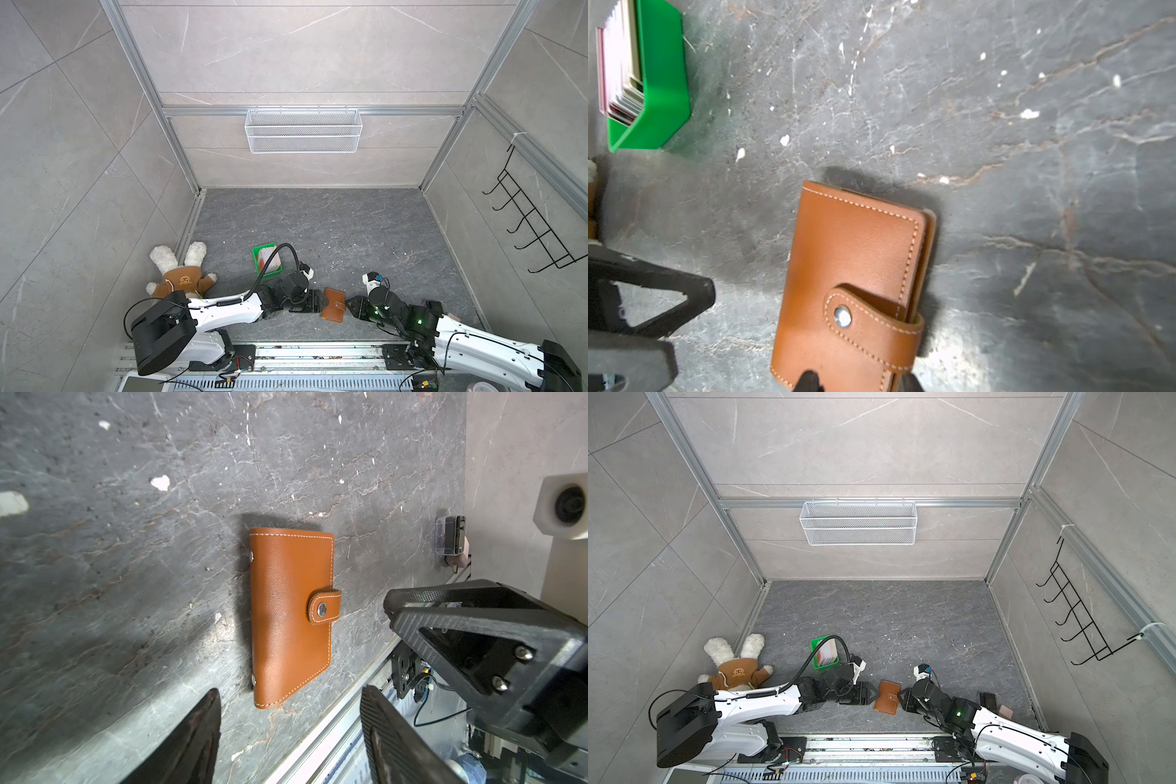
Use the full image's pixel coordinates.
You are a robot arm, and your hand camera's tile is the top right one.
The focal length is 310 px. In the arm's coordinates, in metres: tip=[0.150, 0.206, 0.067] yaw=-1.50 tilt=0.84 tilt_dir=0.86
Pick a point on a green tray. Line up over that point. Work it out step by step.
Green tray: at (665, 78)
Going straight down, the gripper lands at: (921, 346)
Error right in the picture ≈ -0.233 m
Error up in the picture ≈ 0.175 m
Picture right, in the arm's axes = (cos(yaw), sin(yaw)) = (cos(-1.50), sin(-1.50)) = (0.071, -0.997)
Picture up, in the arm's axes = (-sin(yaw), cos(yaw)) = (0.997, 0.071)
Move = error right × picture right + error up × picture up = -0.233 × (0.071, -0.997) + 0.175 × (0.997, 0.071) = (0.158, 0.245) m
Goal = tip + move = (0.150, 0.206) + (0.158, 0.245) = (0.308, 0.451) m
Distance to move = √(0.158² + 0.245²) = 0.292 m
Lined up before moving (within 0.02 m)? 0.292 ≥ 0.02, so no
